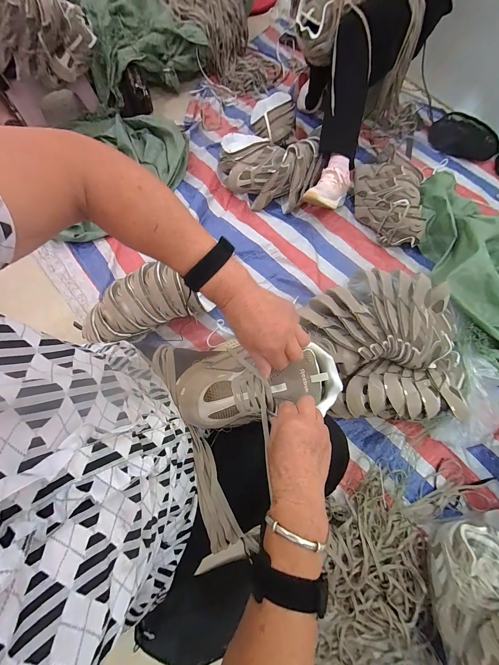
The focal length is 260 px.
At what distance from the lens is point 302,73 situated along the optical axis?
1.186 metres

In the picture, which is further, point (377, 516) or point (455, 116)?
point (455, 116)

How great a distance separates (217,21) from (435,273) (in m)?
1.390

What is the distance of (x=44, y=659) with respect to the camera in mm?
149

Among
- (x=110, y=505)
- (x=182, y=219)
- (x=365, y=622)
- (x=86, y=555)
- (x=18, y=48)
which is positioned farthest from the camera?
(x=18, y=48)

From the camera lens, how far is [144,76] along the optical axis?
1.152m

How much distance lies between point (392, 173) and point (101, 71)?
47.79 inches

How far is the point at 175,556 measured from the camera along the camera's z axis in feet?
1.051

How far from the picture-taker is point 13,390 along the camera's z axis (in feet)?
0.555

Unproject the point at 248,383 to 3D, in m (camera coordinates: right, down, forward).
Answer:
(-0.001, 0.075, 0.384)

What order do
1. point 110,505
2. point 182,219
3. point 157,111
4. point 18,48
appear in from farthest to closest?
1. point 157,111
2. point 18,48
3. point 182,219
4. point 110,505

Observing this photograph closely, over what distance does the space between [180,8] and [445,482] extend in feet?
6.726

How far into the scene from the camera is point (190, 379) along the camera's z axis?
0.390 meters

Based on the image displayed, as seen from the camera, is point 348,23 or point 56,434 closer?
point 56,434

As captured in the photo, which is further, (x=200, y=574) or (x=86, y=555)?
(x=200, y=574)

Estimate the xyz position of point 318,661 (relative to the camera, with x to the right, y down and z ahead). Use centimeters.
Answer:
(16.0, 76.0, 61.0)

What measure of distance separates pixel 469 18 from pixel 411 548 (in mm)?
1943

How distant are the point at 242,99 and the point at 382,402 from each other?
1423mm

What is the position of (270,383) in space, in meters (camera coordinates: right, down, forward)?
(0.030, 0.073, 0.379)

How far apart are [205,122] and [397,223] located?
913 mm

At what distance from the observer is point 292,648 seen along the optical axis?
207mm

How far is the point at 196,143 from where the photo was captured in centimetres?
116.0

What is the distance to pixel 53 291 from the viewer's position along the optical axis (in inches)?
35.34
